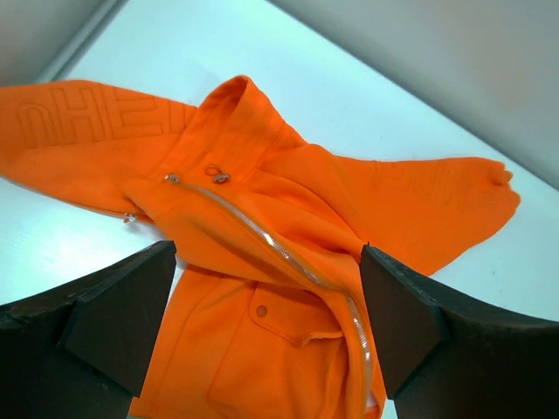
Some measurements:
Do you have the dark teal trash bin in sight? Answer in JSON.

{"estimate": false}

Locate a snap pocket and estimate the distance from the camera (mm). Answer in JSON.

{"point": [260, 311], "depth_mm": 463}

Any jacket in view? Answer in JSON.

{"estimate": true}

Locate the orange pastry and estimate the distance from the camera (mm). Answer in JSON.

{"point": null, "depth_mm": null}

